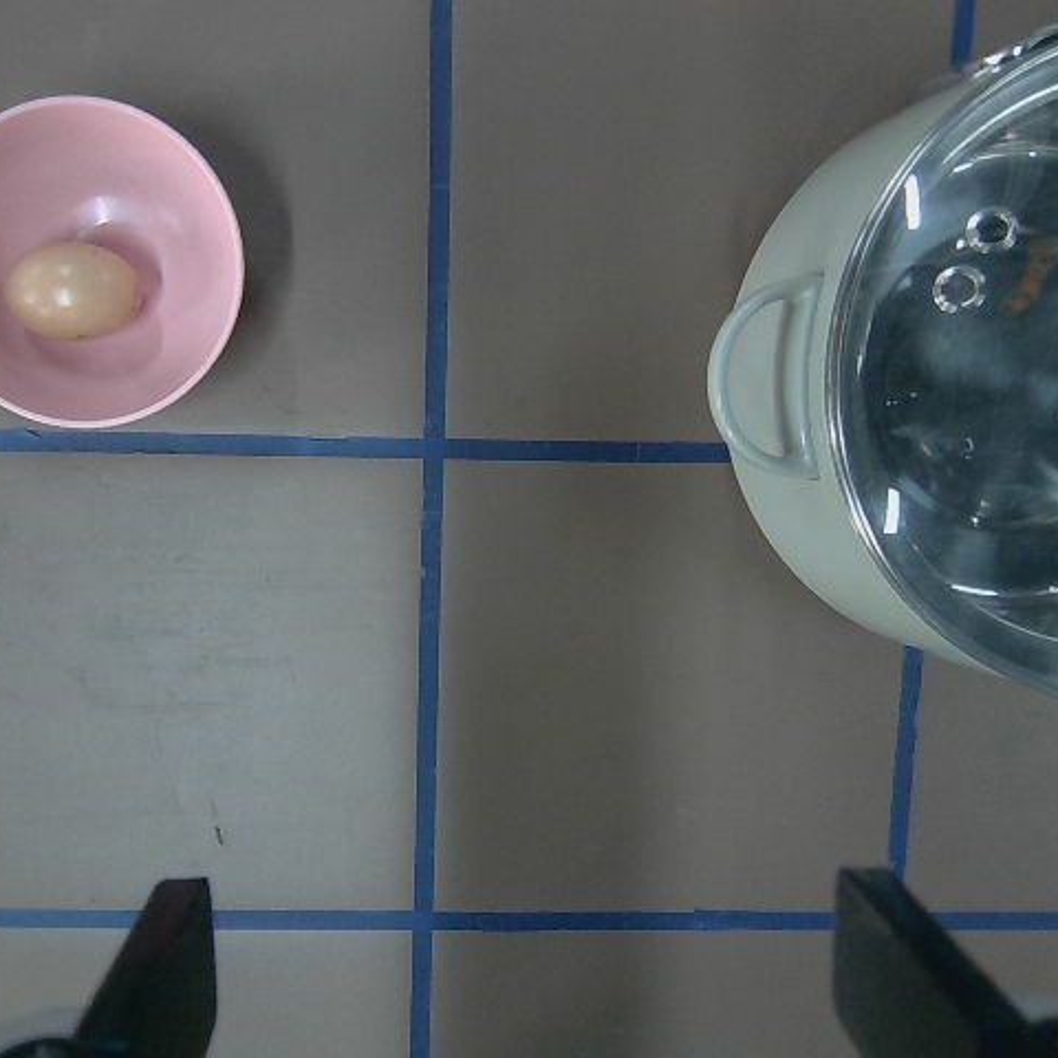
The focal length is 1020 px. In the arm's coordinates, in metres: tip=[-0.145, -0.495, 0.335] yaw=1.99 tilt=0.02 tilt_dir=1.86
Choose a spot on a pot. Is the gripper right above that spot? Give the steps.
Pot: pixel (816, 530)
Where the gripper would land: (450, 576)
Error right in the picture ≈ 0.139 m
Error up in the picture ≈ 0.031 m
Picture right, in the arm's axes = (cos(yaw), sin(yaw)) = (cos(1.99), sin(1.99)) = (-0.407, 0.913)
Picture up, in the arm's axes = (-sin(yaw), cos(yaw)) = (-0.913, -0.407)
Move = error right * picture right + error up * picture up = 0.139 * (-0.407, 0.913) + 0.031 * (-0.913, -0.407) = (-0.085, 0.114) m
Target = tip + move = (-0.145, -0.495) + (-0.085, 0.114) = (-0.230, -0.381) m
Length of the move = sqrt((-0.085)^2 + 0.114^2) = 0.142 m
Lined up (within 0.02 m)? 0.142 >= 0.02, so no
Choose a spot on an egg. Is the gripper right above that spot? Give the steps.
Egg: pixel (76, 287)
Where the gripper would land: (450, 576)
Error right in the picture ≈ -0.161 m
Error up in the picture ≈ 0.134 m
Picture right, in the arm's axes = (cos(yaw), sin(yaw)) = (cos(1.99), sin(1.99)) = (-0.407, 0.913)
Picture up, in the arm's axes = (-sin(yaw), cos(yaw)) = (-0.913, -0.407)
Move = error right * picture right + error up * picture up = -0.161 * (-0.407, 0.913) + 0.134 * (-0.913, -0.407) = (-0.057, -0.202) m
Target = tip + move = (-0.145, -0.495) + (-0.057, -0.202) = (-0.202, -0.697) m
Length of the move = sqrt((-0.057)^2 + (-0.202)^2) = 0.210 m
Lined up (within 0.02 m)? 0.210 >= 0.02, so no
